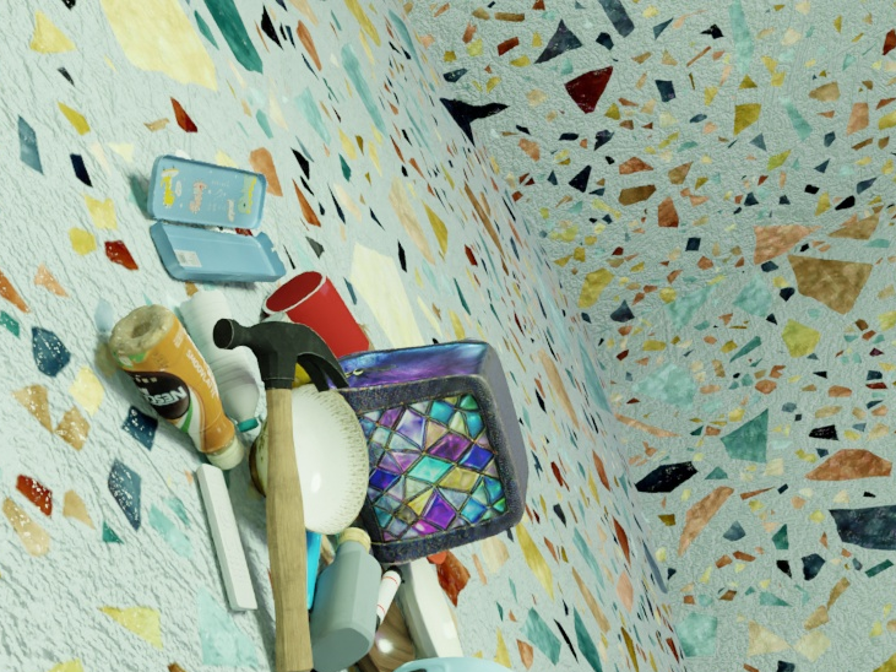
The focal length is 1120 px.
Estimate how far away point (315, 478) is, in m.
1.143
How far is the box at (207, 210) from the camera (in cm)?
116.1
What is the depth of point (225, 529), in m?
0.959
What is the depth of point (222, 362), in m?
1.038
